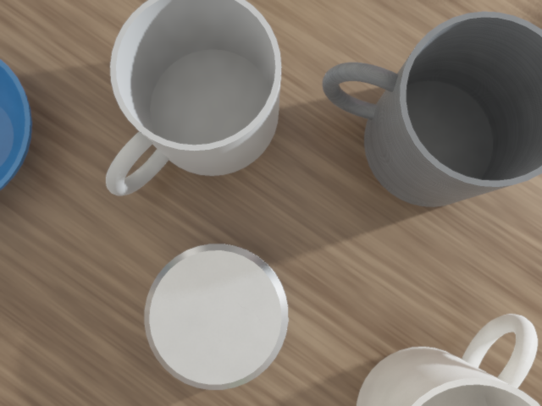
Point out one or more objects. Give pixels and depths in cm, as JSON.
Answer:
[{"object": "can", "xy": [216, 316], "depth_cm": 30.4}]

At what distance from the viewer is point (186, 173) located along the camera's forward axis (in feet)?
1.142

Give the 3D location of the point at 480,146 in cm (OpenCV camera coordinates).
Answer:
(13.9, -3.7, 34.6)

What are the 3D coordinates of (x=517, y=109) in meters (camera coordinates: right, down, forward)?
(0.146, -0.056, 0.310)

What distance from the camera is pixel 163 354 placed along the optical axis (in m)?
0.301

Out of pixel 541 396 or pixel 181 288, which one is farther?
pixel 541 396

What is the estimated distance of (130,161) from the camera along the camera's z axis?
27.8 centimetres

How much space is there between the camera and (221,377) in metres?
0.300

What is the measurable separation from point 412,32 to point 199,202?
0.612 feet

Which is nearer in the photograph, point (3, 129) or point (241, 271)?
point (241, 271)

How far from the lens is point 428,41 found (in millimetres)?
260

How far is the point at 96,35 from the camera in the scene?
1.175ft

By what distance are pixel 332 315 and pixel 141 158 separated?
16.3 cm

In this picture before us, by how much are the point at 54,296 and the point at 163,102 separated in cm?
14.6

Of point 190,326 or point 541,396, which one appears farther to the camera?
point 541,396

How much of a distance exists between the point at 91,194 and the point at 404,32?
23.9cm

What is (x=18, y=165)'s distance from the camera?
1.024 ft

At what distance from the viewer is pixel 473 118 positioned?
34.8 cm
